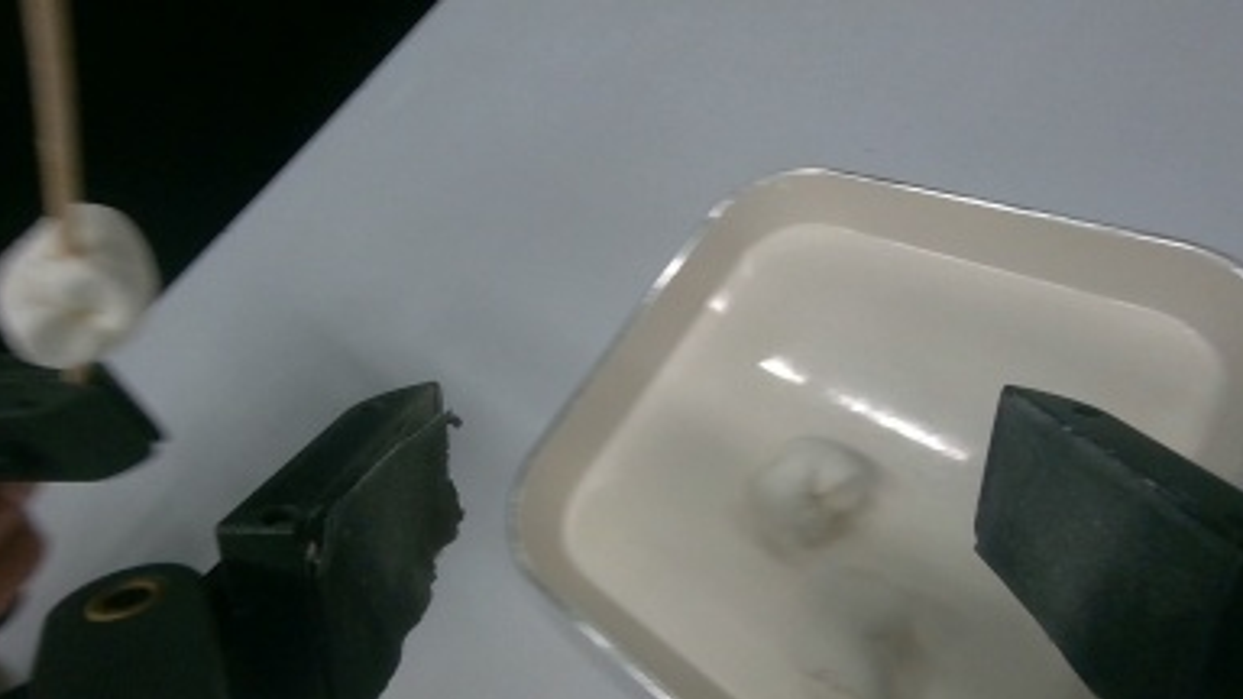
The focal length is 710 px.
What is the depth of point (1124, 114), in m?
0.21
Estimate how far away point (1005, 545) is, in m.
0.09
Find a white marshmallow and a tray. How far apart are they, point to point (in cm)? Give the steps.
White marshmallow: pixel (66, 299), depth ≈ 11.8 cm
Tray: pixel (865, 299), depth ≈ 21.0 cm
Difference across the image ≈ 16.4 cm
Depth difference = 21.0 - 11.8 = 9.2 cm
Straight-line distance = sqrt(difference across the image^2 + depth difference^2) = sqrt(16.4^2 + 9.2^2) = 18.8 cm
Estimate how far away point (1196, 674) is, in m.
0.06
